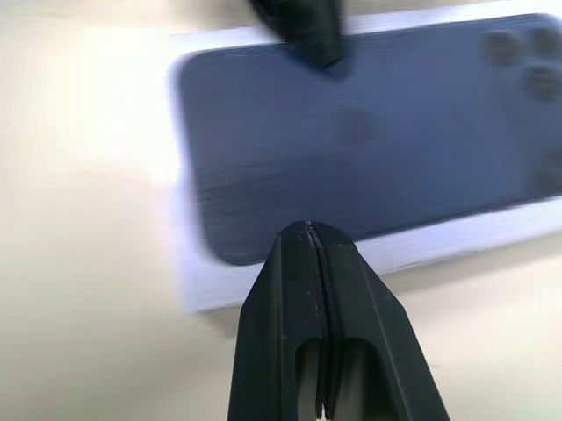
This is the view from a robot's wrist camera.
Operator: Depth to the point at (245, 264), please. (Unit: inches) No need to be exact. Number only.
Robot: 4
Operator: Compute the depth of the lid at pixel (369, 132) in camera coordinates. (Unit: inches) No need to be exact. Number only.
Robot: 4
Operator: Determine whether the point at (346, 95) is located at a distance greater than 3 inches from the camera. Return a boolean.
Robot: true
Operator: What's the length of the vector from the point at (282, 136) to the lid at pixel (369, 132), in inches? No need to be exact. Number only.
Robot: 1
